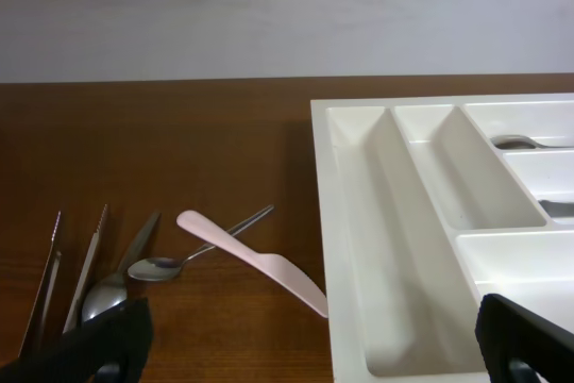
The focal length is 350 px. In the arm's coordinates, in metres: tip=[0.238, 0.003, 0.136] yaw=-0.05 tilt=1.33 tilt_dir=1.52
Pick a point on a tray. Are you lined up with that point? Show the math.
Tray: at (343, 245)
Going straight down, the gripper lands: below the image
Error right in the image ≈ 0.020 m
Error up in the image ≈ 0.111 m
Image right, in the arm's axes = (cos(yaw), sin(yaw)) = (cos(-0.05), sin(-0.05)) = (0.999, -0.050)
Image up, in the arm's axes = (-sin(yaw), cos(yaw)) = (0.050, 0.999)
Move = error right × image right + error up × image up = 0.020 × (0.999, -0.050) + 0.111 × (0.050, 0.999) = (0.026, 0.110) m
Goal = tip + move = (0.238, 0.003) + (0.026, 0.110) = (0.264, 0.113) m
Distance to move = √(0.026² + 0.110²) = 0.113 m
Lined up (within 0.02 m)? 0.113 ≥ 0.02, so no
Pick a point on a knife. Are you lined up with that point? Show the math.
Knife: at (252, 262)
Going straight down, the gripper lands: below the image
Error right in the image ≈ -0.054 m
Error up in the image ≈ 0.135 m
Image right, in the arm's axes = (cos(yaw), sin(yaw)) = (cos(-0.05), sin(-0.05)) = (0.999, -0.050)
Image up, in the arm's axes = (-sin(yaw), cos(yaw)) = (0.050, 0.999)
Move = error right × image right + error up × image up = -0.054 × (0.999, -0.050) + 0.135 × (0.050, 0.999) = (-0.047, 0.138) m
Goal = tip + move = (0.238, 0.003) + (-0.047, 0.138) = (0.191, 0.141) m
Distance to move = √((-0.047)² + 0.138²) = 0.146 m
Lined up (within 0.02 m)? 0.146 ≥ 0.02, so no
